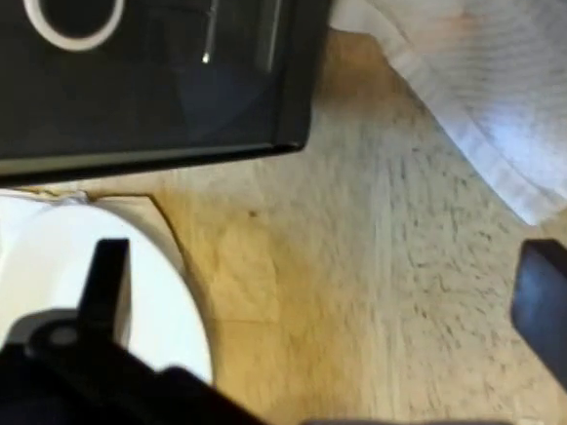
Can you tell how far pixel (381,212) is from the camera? In camera coordinates, pixel (381,212) has a depth of 0.350 metres.
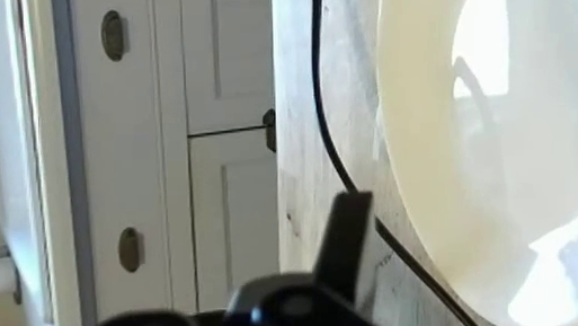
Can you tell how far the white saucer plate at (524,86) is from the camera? In camera coordinates, the white saucer plate at (524,86) has a depth of 0.292 metres.
